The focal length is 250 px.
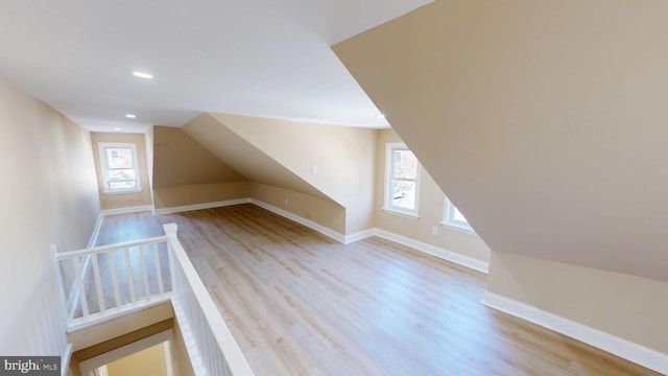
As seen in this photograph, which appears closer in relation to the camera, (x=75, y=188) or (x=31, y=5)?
(x=31, y=5)

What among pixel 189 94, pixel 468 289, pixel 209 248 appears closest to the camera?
pixel 189 94

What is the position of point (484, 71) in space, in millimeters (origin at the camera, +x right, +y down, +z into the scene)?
(578, -446, 965)

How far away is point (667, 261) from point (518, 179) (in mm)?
1297

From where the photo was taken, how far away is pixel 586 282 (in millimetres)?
2252

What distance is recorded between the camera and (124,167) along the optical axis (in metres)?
6.15

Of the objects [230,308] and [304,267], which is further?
[304,267]

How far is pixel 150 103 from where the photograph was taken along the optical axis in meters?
2.58

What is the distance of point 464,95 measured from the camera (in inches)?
43.2

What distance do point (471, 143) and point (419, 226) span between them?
10.2 ft

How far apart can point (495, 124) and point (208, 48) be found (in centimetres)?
141

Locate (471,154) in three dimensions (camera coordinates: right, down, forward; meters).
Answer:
(0.78, -0.19, 1.43)

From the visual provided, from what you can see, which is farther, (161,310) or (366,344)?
(161,310)

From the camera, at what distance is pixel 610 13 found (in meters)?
0.67

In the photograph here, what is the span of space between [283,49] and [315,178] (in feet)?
9.55

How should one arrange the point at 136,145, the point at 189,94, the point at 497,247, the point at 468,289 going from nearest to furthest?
the point at 189,94
the point at 497,247
the point at 468,289
the point at 136,145

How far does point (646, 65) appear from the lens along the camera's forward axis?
74 cm

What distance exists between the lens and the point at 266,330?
92.9 inches

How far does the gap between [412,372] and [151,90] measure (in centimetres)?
302

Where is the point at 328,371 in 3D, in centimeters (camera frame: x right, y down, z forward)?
(-4, 142, 195)

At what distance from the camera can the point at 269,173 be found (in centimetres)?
496

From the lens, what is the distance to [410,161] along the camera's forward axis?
4.43 meters

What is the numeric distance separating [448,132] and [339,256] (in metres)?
3.03
